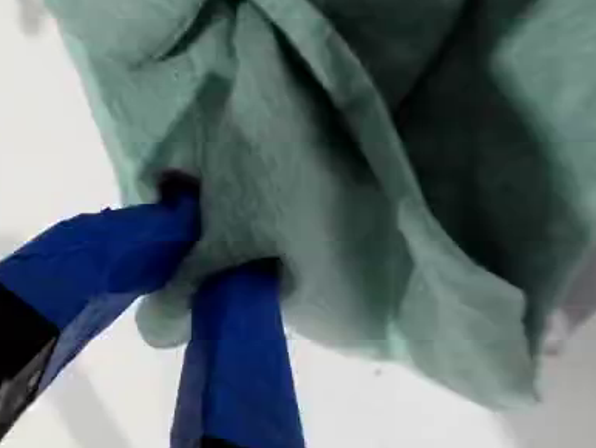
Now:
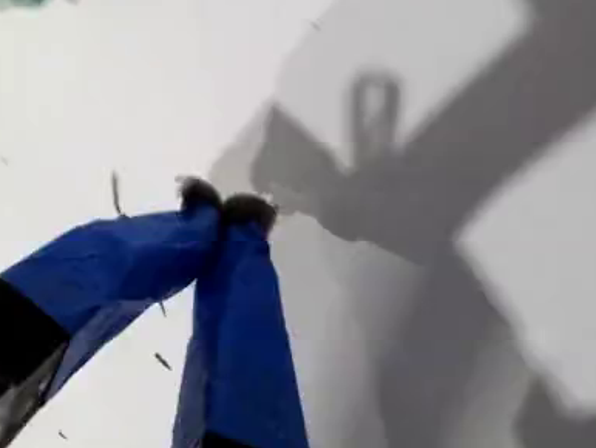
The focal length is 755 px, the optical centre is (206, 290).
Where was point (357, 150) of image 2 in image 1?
out of view
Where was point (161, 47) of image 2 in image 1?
out of view
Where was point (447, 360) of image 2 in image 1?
out of view
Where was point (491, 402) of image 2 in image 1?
out of view
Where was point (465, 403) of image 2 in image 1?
out of view
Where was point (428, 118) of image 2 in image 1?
out of view
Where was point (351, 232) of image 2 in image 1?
out of view
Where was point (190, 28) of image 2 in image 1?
out of view
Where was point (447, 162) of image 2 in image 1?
out of view
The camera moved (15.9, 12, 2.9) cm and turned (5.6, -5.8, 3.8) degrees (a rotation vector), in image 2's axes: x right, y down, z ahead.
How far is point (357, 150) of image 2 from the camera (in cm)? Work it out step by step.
Same point in image 1: out of view, so can't triangulate
Depth by eye ≈ 15.1 cm
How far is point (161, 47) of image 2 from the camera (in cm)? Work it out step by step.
Same point in image 1: out of view, so can't triangulate
Depth by eye ≈ 17.8 cm
